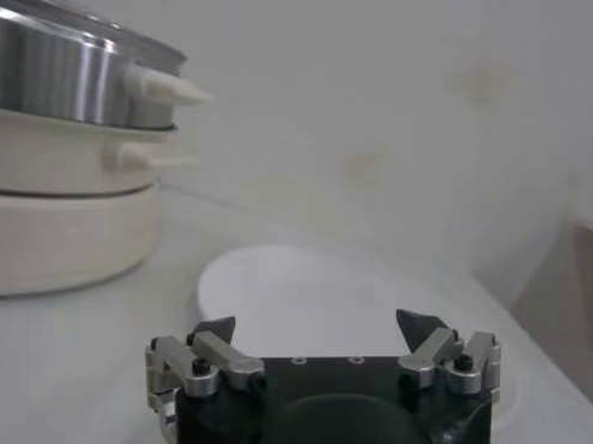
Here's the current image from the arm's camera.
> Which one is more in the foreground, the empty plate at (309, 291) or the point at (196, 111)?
I'd say the empty plate at (309, 291).
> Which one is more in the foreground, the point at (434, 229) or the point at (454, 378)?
I'd say the point at (454, 378).
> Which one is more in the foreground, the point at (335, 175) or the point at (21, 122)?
I'd say the point at (21, 122).
